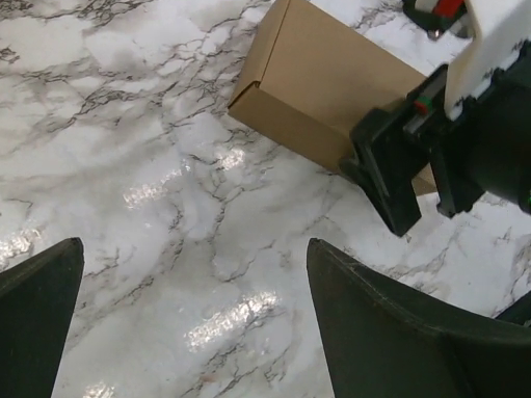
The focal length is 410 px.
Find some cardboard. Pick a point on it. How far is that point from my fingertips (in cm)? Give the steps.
Where the fingertips would meet: at (193, 248), depth ≈ 14.9 cm
Cardboard: at (313, 77), depth ≈ 29.8 cm
Ahead = object depth - fingertip depth = 29.8 - 14.9 = 14.9 cm
Right of the fingertips ≈ 8.2 cm
Down from the fingertips ≈ -10.7 cm
Total distance = √(ahead² + right² + down²) = √(14.9² + 8.2² + (-10.7)²) = 20.1 cm
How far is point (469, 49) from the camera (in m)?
0.174
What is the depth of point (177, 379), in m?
0.280
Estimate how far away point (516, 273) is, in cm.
41.1
